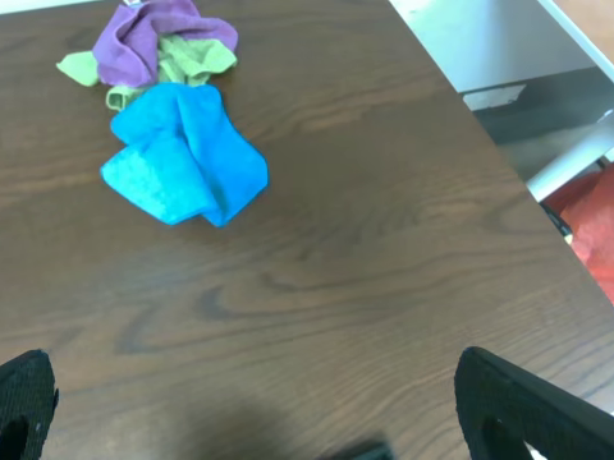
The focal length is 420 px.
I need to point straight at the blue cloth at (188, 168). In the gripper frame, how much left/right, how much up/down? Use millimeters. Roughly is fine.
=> left by 71, then down by 65
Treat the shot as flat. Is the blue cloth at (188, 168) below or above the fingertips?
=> above
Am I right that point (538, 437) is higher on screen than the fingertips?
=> no
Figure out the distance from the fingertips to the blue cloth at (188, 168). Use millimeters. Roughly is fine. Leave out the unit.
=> 404
